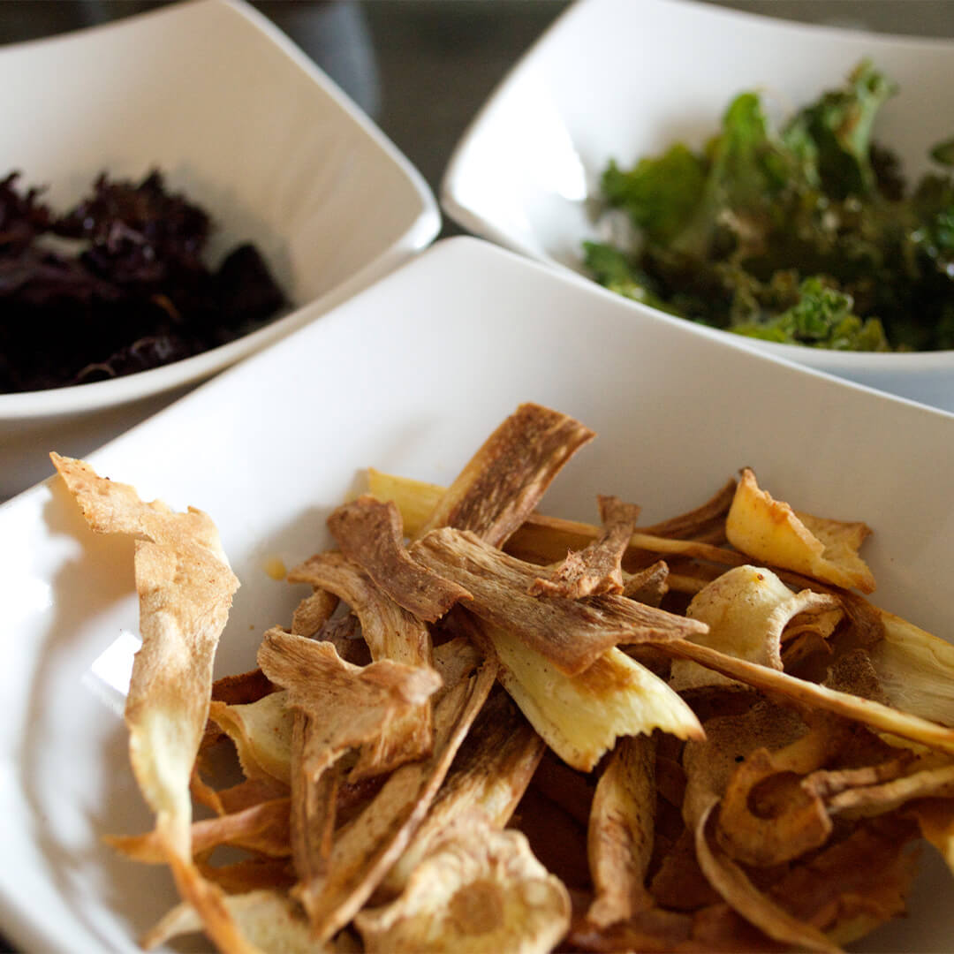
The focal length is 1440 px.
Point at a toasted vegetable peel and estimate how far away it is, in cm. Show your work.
Pixel: (543, 617)
Endpoints: (412, 550), (703, 631)
Span in pixels = √((703 - 412)² + (631 - 550)²) = 302 px
Real span ≈ 5.9 cm
Distance = focal length · real span / span in pixels = 1440 · 5.9 / 302 = 28.1 cm
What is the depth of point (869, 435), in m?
0.33
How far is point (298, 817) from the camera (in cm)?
25.8
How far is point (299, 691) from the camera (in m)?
0.28
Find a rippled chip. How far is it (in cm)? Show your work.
Pixel: (744, 621)
Endpoints: (670, 678), (811, 591)
Span in pixels = √((811 - 670)² + (678 - 591)²) = 166 px
Real span ≈ 3.3 cm
Distance = focal length · real span / span in pixels = 1440 · 3.3 / 166 = 28.6 cm
